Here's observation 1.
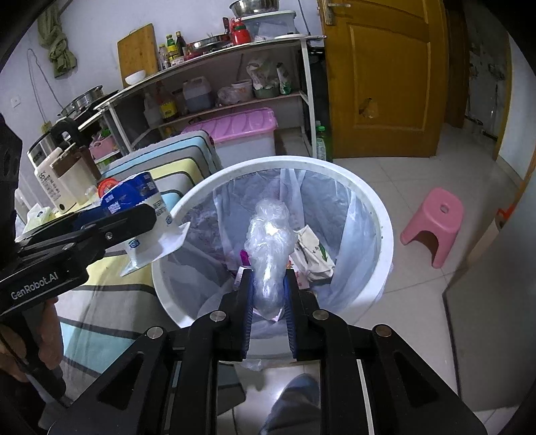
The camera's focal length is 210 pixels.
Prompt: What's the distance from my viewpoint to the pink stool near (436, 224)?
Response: 53.4 cm.

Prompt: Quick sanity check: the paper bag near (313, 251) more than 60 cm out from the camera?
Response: No.

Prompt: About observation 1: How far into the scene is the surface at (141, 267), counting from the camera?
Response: 12.8 cm.

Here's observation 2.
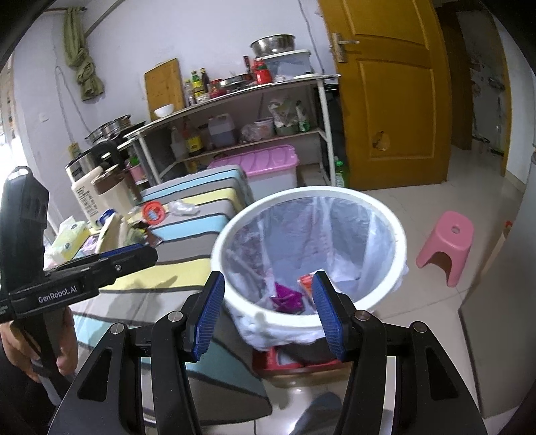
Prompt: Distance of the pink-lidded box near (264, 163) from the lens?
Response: 102.3 cm.

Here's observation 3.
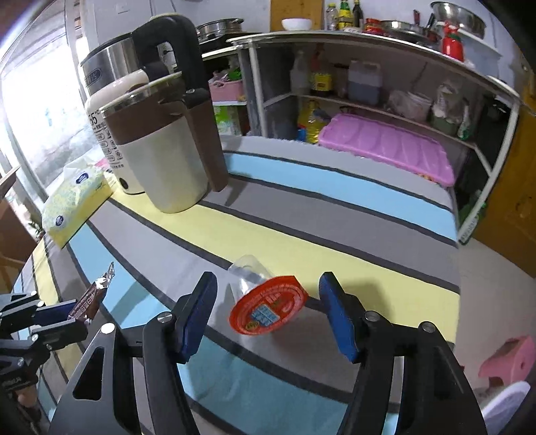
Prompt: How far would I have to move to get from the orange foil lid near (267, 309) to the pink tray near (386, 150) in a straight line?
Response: 71.3 cm.

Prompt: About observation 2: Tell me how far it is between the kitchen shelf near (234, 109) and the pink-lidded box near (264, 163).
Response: 55.1 cm.

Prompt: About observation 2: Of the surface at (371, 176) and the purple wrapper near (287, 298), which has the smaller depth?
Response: The purple wrapper near (287, 298).

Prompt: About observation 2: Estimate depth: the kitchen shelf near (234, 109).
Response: 123.3 cm.

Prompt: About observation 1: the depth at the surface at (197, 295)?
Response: 20.9 cm.

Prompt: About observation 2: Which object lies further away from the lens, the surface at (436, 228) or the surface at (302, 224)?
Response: The surface at (436, 228).

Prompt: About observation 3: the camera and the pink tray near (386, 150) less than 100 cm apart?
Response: Yes.

